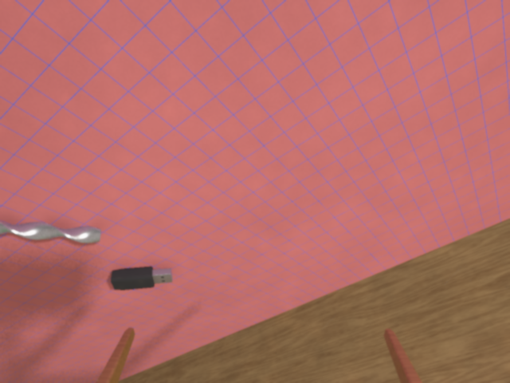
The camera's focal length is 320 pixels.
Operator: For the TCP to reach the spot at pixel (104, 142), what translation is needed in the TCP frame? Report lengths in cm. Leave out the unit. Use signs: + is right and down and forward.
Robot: [-6.5, -4.6, 5.6]
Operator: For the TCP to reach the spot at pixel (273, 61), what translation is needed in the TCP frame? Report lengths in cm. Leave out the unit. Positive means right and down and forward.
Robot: [0.5, -7.8, 5.7]
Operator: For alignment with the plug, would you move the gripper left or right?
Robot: left
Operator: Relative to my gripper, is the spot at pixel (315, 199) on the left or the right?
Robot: right
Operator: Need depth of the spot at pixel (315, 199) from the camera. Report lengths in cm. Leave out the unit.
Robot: 18.5
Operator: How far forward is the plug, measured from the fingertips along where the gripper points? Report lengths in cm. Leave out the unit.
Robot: 8.0
